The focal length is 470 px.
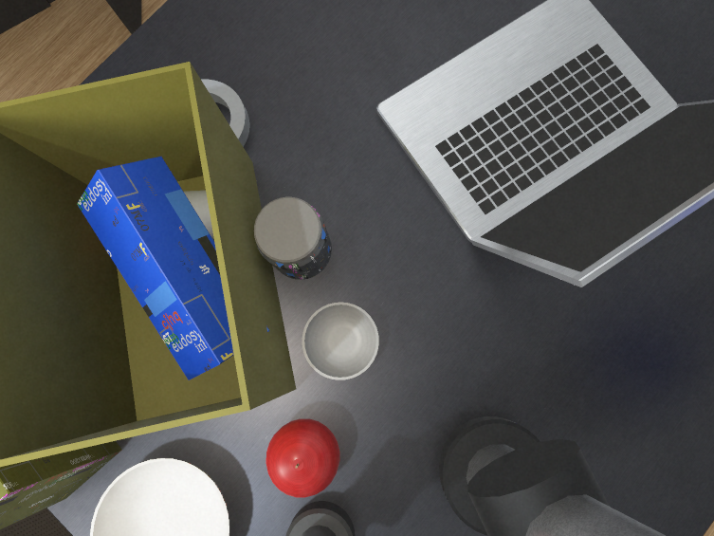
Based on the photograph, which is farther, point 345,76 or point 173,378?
point 345,76

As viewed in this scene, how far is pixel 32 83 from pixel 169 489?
1636 millimetres

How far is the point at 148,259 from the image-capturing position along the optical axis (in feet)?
1.439

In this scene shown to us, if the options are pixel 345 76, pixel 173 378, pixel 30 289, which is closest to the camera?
pixel 30 289

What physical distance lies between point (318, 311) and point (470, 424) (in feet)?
0.714

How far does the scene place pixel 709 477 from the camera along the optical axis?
54.3 cm

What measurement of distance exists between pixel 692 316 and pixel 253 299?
0.525 metres

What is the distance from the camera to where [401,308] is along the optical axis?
1.935ft

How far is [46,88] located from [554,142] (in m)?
1.700

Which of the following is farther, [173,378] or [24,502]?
[173,378]

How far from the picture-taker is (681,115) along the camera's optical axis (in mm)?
578

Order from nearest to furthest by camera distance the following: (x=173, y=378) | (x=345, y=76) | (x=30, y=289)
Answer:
1. (x=30, y=289)
2. (x=173, y=378)
3. (x=345, y=76)

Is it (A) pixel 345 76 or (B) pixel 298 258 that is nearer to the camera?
(B) pixel 298 258

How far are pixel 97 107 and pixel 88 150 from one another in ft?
0.276

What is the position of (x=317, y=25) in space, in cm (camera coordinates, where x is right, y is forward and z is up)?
(-5.6, 66.5, 34.0)

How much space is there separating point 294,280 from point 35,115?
311 millimetres

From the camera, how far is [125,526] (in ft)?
1.782

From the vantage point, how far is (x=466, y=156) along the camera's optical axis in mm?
609

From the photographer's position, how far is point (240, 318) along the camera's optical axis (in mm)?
391

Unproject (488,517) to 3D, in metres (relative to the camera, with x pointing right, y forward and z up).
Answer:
(0.097, 0.349, -0.184)

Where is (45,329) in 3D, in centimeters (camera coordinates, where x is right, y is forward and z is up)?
(-29.3, 44.7, -5.8)

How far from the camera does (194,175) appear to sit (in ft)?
2.041

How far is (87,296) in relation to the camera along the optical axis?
529 millimetres
